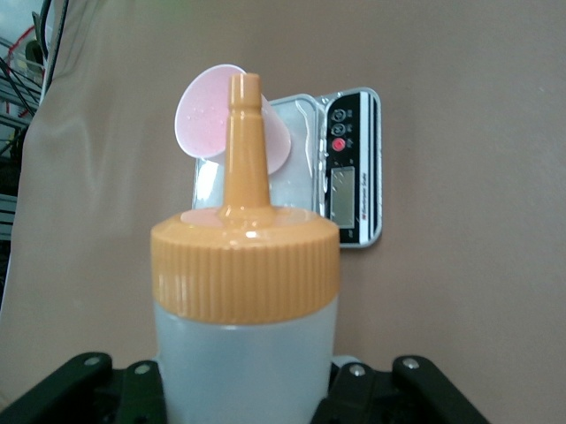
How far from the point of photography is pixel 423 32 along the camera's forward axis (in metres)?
0.318

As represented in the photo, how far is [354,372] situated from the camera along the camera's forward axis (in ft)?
0.362

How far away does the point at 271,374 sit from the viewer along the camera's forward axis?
2.97 inches

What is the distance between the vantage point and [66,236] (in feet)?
1.786

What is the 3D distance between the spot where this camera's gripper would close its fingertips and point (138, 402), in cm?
7.7

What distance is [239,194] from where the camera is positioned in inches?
3.50

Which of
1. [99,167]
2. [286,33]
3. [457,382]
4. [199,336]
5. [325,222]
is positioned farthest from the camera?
[99,167]

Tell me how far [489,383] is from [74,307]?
53.0cm

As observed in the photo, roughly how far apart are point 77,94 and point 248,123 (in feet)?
2.144

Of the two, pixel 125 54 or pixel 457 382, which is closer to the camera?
pixel 457 382

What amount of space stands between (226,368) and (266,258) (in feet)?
0.083

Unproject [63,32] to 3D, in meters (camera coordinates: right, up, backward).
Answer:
(-0.439, 0.360, -0.671)

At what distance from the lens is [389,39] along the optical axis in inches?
13.10

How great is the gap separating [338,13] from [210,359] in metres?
0.391

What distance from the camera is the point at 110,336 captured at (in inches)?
17.99

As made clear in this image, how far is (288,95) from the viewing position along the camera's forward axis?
0.378 meters

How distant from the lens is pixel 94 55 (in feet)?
1.956

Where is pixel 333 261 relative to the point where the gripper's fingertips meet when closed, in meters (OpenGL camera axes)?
(0.040, 0.031, -0.041)

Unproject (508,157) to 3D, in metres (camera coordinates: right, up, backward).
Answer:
(0.177, 0.044, -0.268)

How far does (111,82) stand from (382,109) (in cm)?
45.6

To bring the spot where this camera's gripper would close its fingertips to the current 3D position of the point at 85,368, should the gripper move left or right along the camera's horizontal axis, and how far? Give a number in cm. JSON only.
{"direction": "left", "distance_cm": 4.7}

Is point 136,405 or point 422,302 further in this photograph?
point 422,302

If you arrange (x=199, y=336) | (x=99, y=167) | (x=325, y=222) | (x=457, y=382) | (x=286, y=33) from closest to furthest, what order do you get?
(x=199, y=336) < (x=325, y=222) < (x=457, y=382) < (x=286, y=33) < (x=99, y=167)

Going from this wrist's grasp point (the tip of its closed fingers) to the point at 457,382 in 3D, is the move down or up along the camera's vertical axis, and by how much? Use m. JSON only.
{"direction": "down", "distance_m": 0.070}

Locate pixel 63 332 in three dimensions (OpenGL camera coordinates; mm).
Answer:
(-334, -179, -510)

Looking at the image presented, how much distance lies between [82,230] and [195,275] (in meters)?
0.543

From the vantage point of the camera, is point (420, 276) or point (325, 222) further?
point (420, 276)
